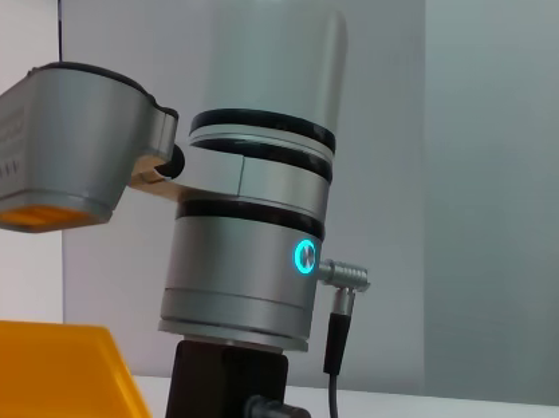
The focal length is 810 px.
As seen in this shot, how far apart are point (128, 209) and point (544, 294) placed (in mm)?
2084

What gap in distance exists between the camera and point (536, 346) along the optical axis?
2.70 meters

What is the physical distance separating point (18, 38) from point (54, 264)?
246 millimetres

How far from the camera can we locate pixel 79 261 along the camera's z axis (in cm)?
90.9

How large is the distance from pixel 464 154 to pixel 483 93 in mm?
208

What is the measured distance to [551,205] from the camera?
2679mm

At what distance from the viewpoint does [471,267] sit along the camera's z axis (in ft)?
8.95

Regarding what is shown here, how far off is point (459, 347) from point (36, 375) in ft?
7.72

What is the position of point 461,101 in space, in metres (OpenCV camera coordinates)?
(0.597, -0.355, 2.711)

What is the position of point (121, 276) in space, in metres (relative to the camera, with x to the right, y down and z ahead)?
(-0.175, 0.075, 0.901)

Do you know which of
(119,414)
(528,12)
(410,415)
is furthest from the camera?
(528,12)

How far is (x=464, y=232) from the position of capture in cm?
272.8

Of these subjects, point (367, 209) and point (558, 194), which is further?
point (558, 194)

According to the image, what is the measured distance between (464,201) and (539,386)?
646 mm

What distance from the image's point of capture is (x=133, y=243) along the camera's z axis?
0.90 metres

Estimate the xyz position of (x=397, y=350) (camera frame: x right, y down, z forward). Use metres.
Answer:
(0.124, 0.149, 0.865)

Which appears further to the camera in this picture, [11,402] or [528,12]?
[528,12]

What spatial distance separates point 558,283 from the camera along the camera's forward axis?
2.68 m

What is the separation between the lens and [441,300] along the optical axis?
2754 millimetres

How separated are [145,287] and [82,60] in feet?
0.86

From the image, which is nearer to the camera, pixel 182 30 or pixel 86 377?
pixel 86 377

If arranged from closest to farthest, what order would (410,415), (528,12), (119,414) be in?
1. (119,414)
2. (410,415)
3. (528,12)

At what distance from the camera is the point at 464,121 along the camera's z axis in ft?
8.90
